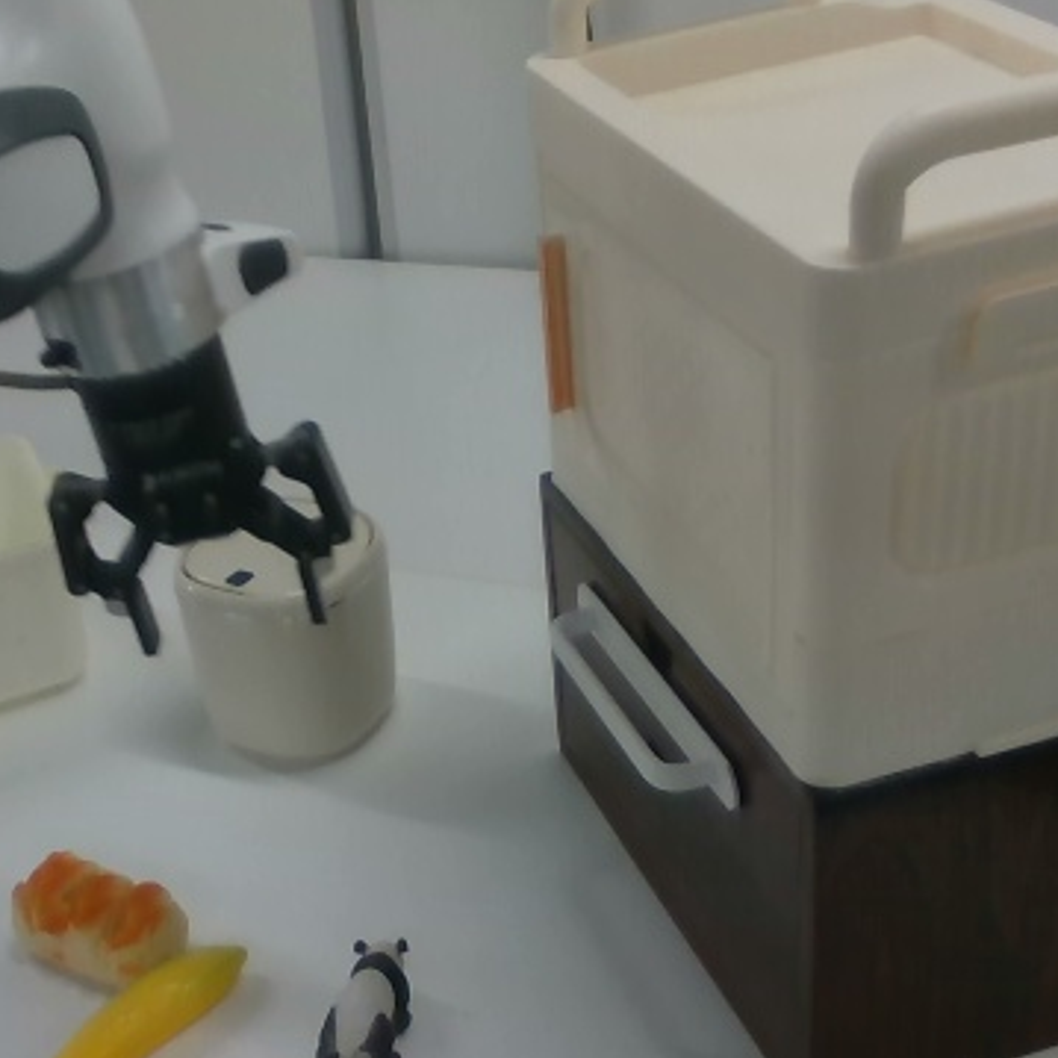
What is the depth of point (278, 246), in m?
0.852
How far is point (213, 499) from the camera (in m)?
0.876
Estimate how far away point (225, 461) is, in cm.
87.4
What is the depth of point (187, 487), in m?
0.882
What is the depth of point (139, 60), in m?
0.768
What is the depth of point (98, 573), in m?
0.918
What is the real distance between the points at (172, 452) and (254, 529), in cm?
6.6
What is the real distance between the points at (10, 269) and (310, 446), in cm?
19.8
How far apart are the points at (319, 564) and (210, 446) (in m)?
0.094
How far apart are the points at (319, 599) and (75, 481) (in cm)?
13.8
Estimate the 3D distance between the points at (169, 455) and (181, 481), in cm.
3.8
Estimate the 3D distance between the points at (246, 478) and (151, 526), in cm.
5.3
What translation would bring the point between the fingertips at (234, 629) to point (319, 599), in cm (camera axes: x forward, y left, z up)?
-2.0, -4.5, 1.5
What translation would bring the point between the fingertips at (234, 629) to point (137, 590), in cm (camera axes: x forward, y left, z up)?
-1.3, 5.0, 2.0
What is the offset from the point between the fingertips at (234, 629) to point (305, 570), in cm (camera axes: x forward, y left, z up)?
-3.4, -3.7, 2.9
